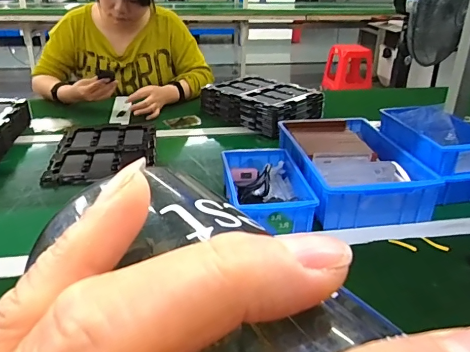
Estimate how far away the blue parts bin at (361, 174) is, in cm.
81.2
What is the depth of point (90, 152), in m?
0.903
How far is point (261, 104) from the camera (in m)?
1.133
